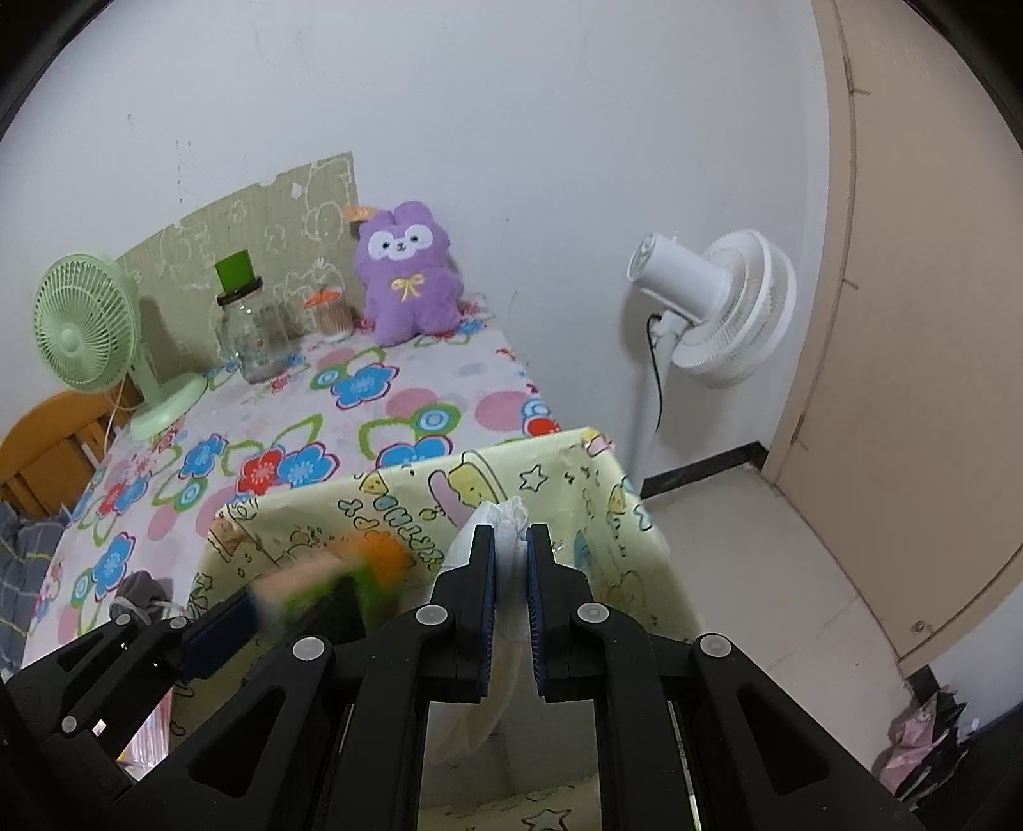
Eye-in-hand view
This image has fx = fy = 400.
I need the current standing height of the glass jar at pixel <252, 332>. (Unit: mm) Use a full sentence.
In this pose, the height of the glass jar at pixel <252, 332> is 126 mm.
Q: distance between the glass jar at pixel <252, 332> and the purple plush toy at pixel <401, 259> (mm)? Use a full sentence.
Measured in 3D, the distance from the glass jar at pixel <252, 332> to the purple plush toy at pixel <401, 259> is 231 mm.
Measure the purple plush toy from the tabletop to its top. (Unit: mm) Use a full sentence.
As it sits, the purple plush toy is 155 mm tall.
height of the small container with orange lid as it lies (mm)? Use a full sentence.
The small container with orange lid stands 82 mm high.
